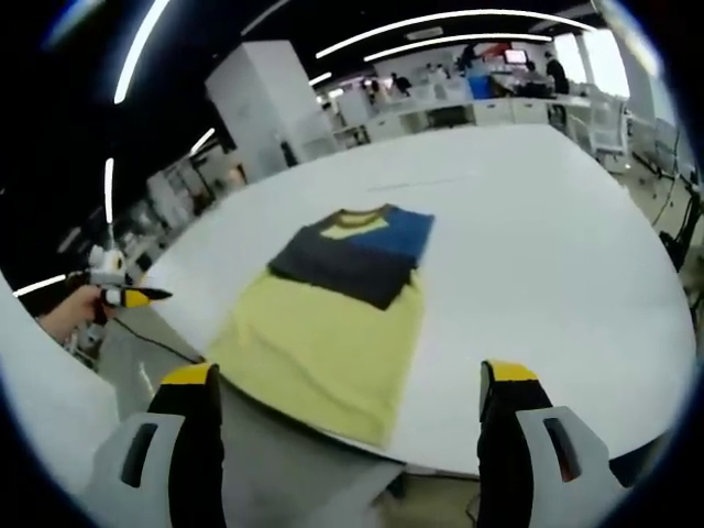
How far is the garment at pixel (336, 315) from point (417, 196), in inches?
13.4
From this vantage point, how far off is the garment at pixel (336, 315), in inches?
13.1
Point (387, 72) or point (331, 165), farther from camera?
point (387, 72)
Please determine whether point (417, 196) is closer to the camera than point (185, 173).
Yep
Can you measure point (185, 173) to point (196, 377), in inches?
255.7
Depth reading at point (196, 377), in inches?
3.1
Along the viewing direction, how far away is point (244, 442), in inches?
8.9
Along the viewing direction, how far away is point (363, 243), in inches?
17.2
